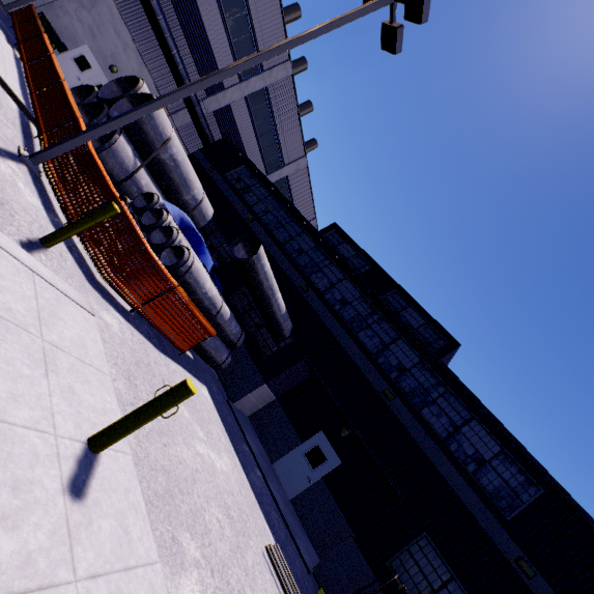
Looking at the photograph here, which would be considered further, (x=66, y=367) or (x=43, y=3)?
(x=43, y=3)

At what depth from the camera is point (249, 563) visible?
601 centimetres

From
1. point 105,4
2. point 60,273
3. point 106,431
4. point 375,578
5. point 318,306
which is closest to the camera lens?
point 106,431

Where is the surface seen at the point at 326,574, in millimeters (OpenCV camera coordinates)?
(880, 8390, 9744)

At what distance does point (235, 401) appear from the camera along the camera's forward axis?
521 inches

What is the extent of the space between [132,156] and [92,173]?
5.58 m

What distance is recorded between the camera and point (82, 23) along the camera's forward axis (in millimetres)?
18958

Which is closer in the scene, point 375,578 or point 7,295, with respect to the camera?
point 7,295

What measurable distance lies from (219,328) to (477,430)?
10009 mm

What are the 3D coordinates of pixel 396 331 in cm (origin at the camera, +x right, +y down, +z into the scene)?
(417, 145, 1379)

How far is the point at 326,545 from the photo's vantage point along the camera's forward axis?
1173 cm

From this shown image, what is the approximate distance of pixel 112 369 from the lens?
540 centimetres

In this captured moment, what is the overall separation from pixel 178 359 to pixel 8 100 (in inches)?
312

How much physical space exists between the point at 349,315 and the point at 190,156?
56.2ft

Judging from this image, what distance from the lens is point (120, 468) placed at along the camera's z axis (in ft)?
12.5

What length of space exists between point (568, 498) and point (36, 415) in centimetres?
1337

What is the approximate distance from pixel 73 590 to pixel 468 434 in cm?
1197

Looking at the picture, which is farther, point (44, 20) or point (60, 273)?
point (44, 20)

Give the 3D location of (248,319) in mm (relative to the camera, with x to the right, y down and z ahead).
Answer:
(-2263, 1083, 15478)

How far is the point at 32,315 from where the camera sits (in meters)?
3.96

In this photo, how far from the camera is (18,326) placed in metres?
3.60

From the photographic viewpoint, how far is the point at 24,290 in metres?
4.09

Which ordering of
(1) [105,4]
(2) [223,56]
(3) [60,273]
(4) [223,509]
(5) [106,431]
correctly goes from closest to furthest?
1. (5) [106,431]
2. (3) [60,273]
3. (4) [223,509]
4. (1) [105,4]
5. (2) [223,56]
